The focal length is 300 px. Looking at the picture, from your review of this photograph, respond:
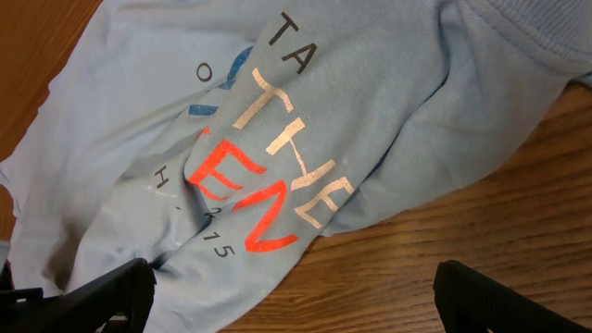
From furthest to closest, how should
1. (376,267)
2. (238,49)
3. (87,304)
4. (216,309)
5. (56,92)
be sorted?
1. (56,92)
2. (216,309)
3. (238,49)
4. (376,267)
5. (87,304)

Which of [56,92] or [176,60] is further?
[56,92]

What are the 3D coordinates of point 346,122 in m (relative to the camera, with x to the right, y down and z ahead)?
(0.025, -0.022, 0.152)

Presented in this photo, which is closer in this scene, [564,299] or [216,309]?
[564,299]

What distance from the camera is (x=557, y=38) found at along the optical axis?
11.6 cm

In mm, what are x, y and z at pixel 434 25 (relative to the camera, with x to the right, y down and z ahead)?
(64, -65, 138)

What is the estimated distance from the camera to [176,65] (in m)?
0.23

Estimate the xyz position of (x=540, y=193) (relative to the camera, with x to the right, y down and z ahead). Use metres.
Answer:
(0.110, 0.012, 0.135)

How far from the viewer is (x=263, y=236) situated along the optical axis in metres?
0.18

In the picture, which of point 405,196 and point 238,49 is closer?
point 405,196

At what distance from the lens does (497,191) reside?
143 mm

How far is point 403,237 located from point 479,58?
96mm

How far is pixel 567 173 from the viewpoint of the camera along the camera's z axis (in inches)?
5.09

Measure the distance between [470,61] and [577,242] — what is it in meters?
0.09

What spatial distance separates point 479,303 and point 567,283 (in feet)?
0.33

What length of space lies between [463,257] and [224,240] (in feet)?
0.46

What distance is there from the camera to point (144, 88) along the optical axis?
0.824ft

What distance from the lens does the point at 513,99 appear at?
5.06 inches

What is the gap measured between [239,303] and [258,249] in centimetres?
5.6

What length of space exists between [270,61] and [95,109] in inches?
8.78

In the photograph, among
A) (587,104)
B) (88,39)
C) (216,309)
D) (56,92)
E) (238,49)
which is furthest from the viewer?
(56,92)

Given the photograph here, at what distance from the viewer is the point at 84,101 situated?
29.7 cm

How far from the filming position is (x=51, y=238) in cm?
36.2
